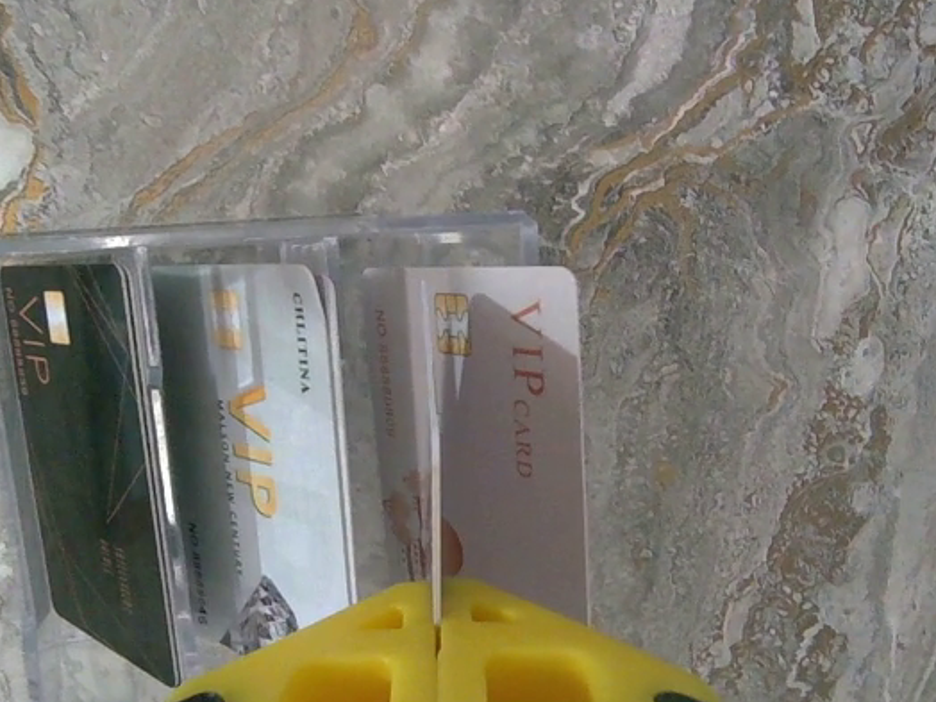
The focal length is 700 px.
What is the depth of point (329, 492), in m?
0.12
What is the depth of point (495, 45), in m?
0.17
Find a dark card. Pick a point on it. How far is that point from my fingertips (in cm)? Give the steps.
Where the fingertips would meet: at (431, 608), depth ≈ 9.3 cm
Dark card: at (70, 333), depth ≈ 14.0 cm
Forward = object depth - fingertip depth = 14.0 - 9.3 = 4.7 cm
Right of the fingertips ≈ -7.2 cm
Down from the fingertips ≈ -3.8 cm
Straight-line distance = sqrt(forward^2 + right^2 + down^2) = sqrt(4.7^2 + (-7.2)^2 + (-3.8)^2) = 9.4 cm
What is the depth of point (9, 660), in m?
0.18
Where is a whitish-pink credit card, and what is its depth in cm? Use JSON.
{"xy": [479, 343], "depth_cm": 9.5}
